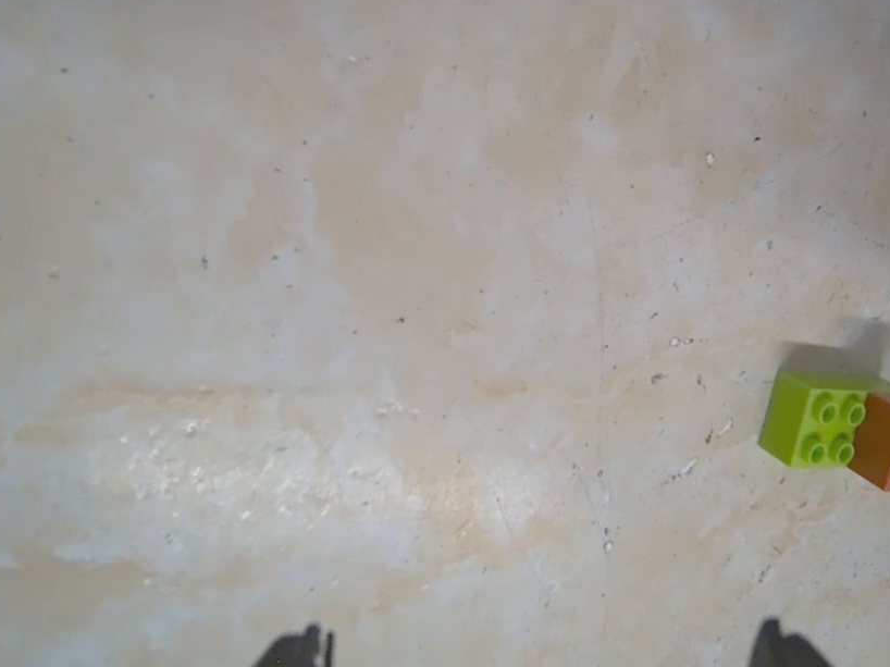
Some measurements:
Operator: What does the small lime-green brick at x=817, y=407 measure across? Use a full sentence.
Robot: The true width of the small lime-green brick at x=817, y=407 is 1.4in.
